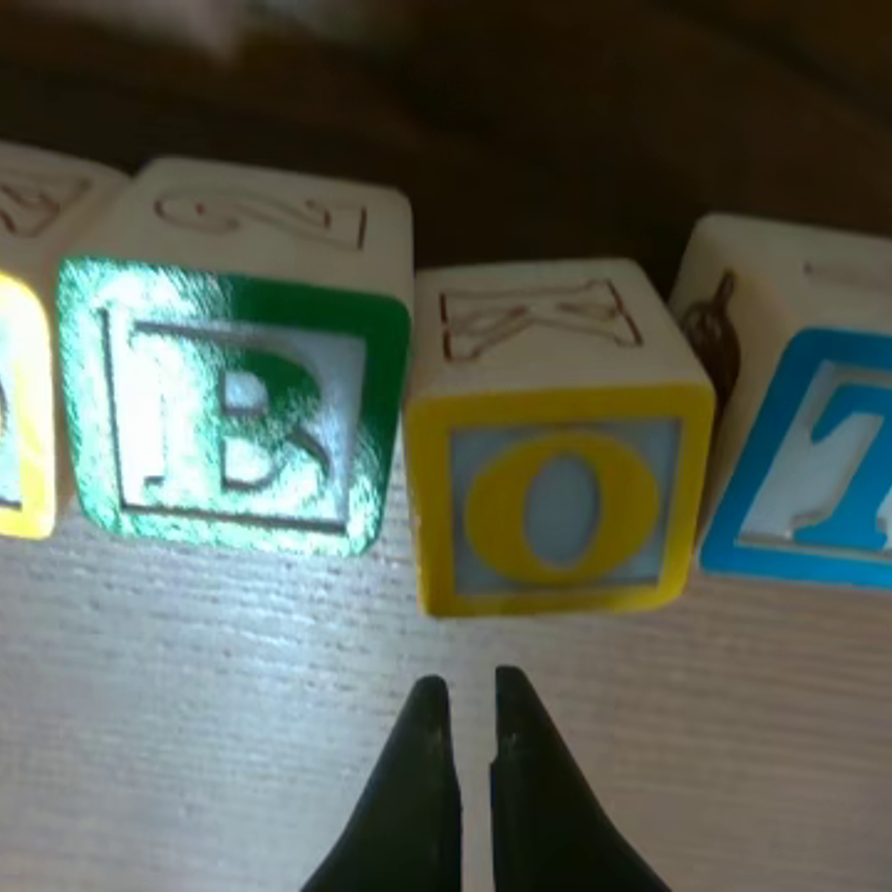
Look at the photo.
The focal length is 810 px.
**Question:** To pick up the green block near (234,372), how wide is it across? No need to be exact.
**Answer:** 3 centimetres

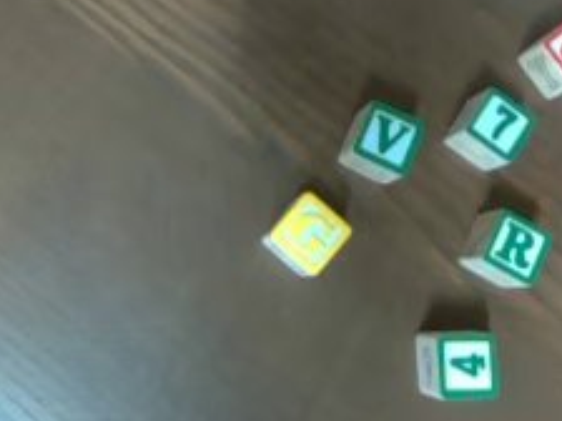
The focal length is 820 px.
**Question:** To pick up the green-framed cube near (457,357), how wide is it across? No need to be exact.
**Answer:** 4 centimetres

